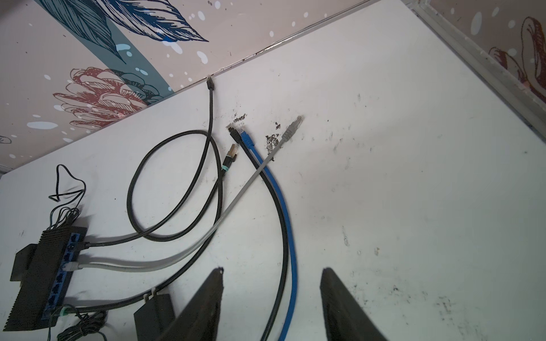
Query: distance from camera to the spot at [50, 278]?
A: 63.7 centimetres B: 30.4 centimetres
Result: B: 30.4 centimetres
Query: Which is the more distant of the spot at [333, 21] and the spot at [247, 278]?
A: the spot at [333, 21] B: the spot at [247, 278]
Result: A: the spot at [333, 21]
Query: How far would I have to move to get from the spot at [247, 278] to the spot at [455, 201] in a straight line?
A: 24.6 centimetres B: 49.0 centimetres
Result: A: 24.6 centimetres
